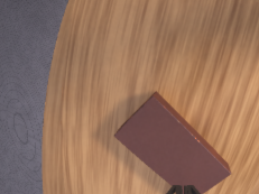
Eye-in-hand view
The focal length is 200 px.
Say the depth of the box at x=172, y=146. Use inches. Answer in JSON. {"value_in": 8.4}
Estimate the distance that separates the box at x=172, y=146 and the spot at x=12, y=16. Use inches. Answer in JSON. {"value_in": 46.9}
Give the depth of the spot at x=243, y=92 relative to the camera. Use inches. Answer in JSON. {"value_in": 8.0}
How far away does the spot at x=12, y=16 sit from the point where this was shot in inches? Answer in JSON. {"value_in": 38.7}
